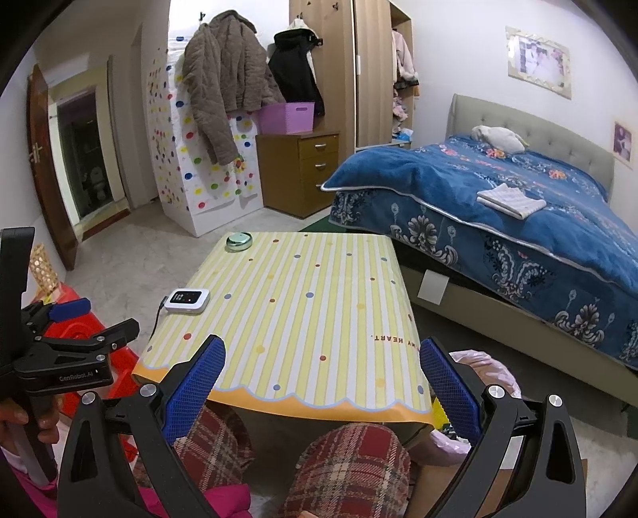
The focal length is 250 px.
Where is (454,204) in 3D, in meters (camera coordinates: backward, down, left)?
(-0.553, -0.172, -0.340)

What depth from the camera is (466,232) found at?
1.845ft

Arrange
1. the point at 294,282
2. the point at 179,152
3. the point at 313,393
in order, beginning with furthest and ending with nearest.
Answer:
the point at 179,152 → the point at 294,282 → the point at 313,393

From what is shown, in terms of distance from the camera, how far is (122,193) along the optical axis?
7.423 ft

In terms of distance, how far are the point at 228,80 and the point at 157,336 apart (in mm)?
1515

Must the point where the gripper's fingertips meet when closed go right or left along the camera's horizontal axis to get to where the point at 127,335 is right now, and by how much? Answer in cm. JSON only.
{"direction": "left", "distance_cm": 15.7}

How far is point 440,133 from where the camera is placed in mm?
2104

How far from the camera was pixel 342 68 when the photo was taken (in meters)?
1.252

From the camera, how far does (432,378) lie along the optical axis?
0.096 metres

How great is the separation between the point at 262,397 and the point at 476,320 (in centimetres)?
71.3

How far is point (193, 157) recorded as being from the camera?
130.4 centimetres

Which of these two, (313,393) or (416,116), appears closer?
(313,393)

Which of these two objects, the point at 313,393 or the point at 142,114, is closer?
the point at 313,393

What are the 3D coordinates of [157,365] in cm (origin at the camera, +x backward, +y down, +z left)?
(-32.2, 15.8, 27.4)

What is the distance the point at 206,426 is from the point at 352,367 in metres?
0.238

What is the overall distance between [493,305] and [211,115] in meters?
1.622

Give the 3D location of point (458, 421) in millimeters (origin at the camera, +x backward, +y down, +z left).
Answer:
(-70, 57, -51)

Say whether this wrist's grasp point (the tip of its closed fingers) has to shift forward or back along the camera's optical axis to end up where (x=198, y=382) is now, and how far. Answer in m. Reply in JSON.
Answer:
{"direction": "back", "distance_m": 0.043}

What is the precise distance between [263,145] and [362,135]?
73.2cm

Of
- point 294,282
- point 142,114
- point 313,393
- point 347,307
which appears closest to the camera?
point 313,393

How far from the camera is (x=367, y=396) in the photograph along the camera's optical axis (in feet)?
0.976

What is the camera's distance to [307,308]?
1.431 ft

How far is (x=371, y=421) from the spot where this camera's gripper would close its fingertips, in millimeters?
222

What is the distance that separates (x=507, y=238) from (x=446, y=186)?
212mm

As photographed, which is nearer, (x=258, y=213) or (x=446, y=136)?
(x=258, y=213)

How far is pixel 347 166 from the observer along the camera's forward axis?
682 mm

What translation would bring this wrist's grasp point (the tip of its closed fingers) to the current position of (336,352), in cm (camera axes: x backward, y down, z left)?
(-23.1, 8.6, -2.0)
